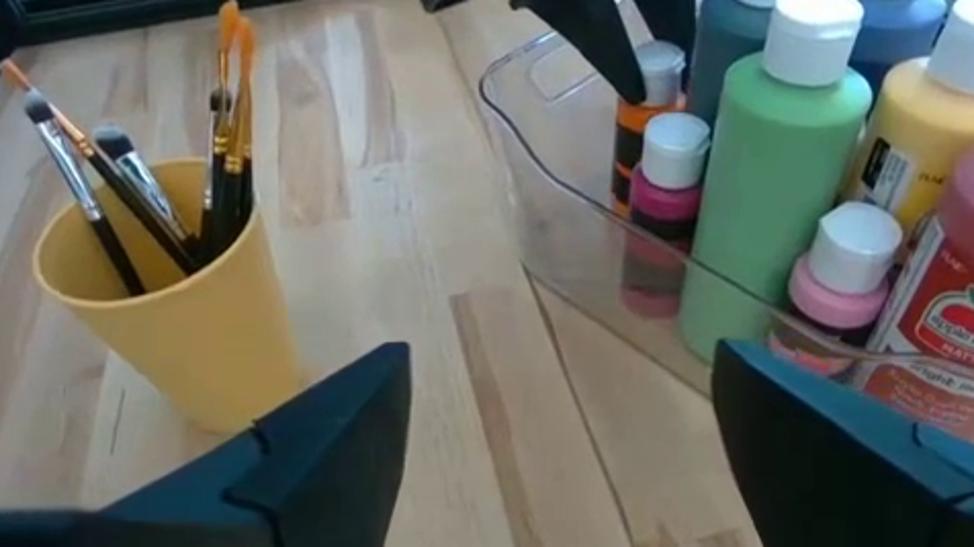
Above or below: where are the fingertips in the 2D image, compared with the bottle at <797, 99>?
below

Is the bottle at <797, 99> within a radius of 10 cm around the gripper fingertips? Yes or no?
no

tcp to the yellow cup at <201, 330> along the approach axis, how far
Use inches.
4.9 in

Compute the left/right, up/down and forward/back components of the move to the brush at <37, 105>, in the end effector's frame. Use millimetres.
left: 187 mm, then up: 25 mm, then forward: 152 mm

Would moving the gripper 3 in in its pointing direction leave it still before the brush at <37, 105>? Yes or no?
yes

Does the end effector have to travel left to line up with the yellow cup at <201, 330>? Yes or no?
yes

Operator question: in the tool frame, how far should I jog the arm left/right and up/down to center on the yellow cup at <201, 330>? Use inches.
left: 5.0 in, then down: 2.1 in

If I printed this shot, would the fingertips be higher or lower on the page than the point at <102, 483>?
higher

